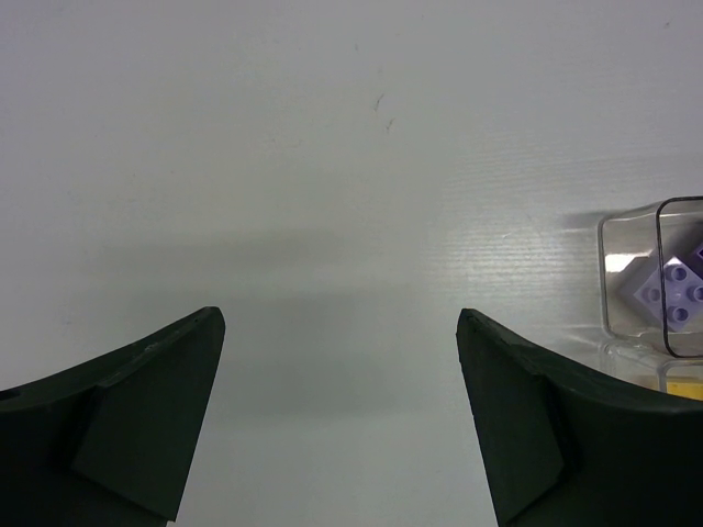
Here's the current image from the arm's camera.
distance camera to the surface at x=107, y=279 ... 11.5 inches.
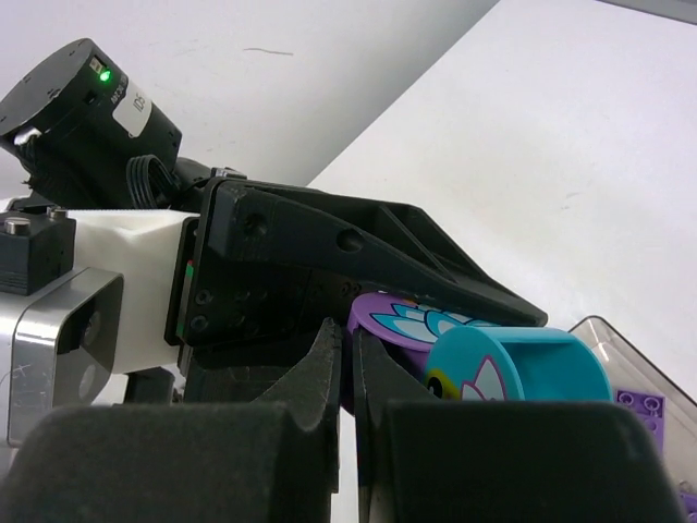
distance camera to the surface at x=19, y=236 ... 3.9 inches.
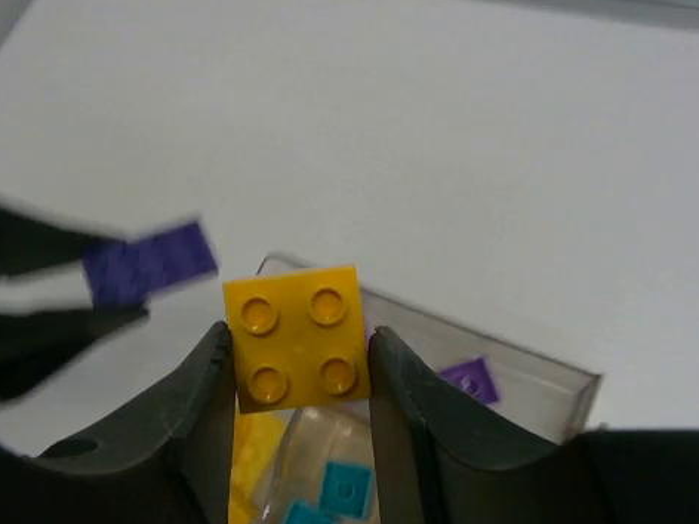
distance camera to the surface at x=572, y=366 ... 15.5 inches.
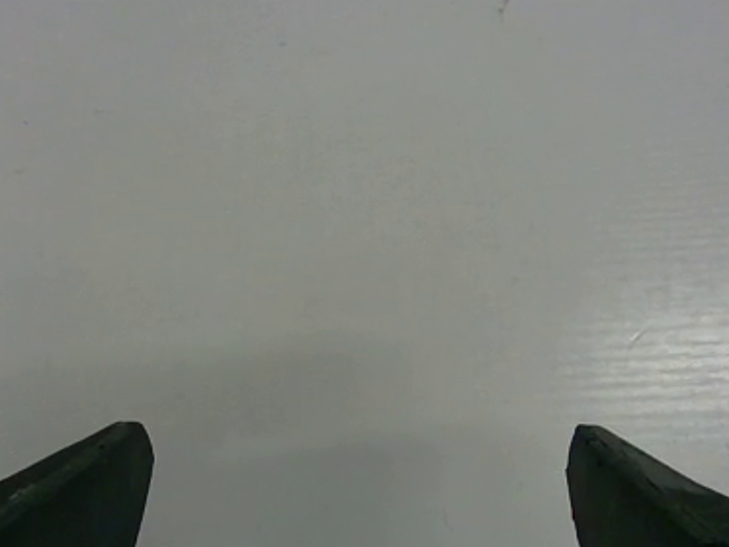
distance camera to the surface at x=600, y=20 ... 10.3 inches.
